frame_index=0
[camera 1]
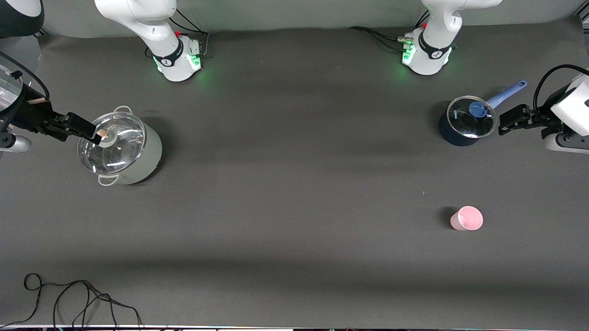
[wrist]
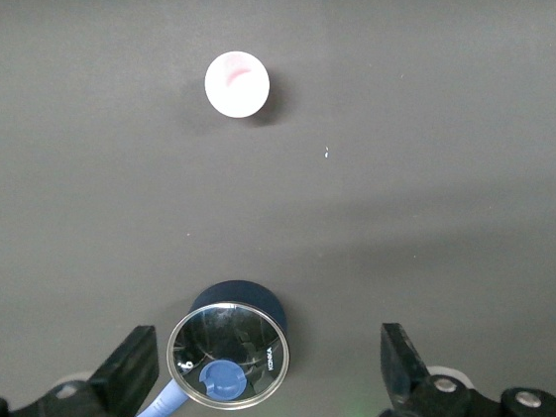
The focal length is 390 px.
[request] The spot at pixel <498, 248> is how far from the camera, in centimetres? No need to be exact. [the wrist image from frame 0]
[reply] 58
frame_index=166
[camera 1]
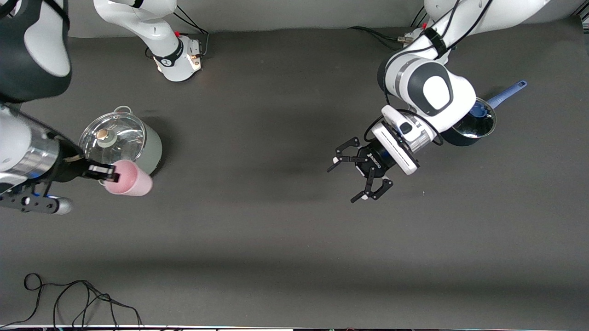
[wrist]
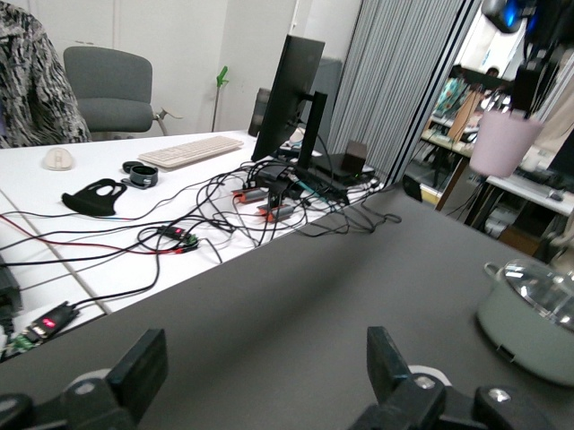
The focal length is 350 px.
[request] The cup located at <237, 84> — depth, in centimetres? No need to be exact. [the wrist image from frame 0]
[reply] 53
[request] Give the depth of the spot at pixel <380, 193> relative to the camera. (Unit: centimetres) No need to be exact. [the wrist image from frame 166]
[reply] 135
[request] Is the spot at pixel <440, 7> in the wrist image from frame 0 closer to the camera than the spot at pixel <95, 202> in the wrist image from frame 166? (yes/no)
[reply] Yes
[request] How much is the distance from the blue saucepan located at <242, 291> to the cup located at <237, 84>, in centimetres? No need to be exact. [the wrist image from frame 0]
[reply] 30
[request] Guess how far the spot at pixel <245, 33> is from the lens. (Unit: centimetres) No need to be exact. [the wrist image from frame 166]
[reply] 237
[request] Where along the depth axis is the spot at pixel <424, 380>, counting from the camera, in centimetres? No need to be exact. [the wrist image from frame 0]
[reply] 11
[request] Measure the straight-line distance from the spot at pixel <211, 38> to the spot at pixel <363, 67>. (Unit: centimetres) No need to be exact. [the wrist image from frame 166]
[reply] 110
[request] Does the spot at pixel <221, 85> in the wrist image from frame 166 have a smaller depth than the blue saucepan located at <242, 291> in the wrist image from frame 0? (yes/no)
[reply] No
